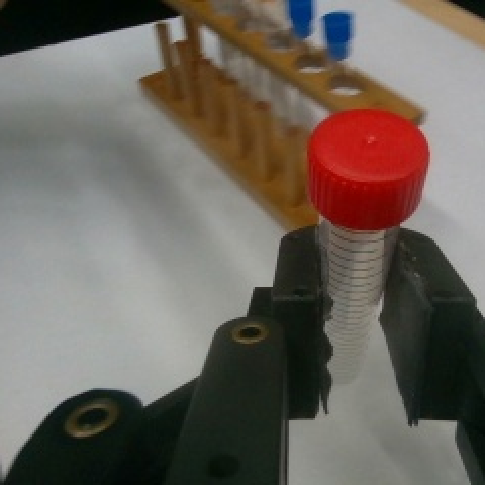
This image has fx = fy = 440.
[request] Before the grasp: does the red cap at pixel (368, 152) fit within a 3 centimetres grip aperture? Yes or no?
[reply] Yes.
